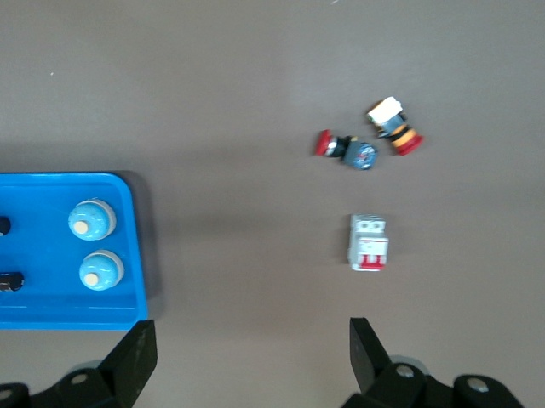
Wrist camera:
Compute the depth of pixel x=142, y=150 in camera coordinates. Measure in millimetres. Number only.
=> 491
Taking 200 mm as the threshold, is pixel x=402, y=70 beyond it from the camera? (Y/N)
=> Y.
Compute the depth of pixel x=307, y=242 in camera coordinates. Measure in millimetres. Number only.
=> 514
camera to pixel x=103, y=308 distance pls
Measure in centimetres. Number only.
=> 56.0
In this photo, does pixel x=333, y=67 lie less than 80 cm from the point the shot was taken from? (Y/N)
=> Y.
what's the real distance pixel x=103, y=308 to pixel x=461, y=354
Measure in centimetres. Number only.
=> 61.5
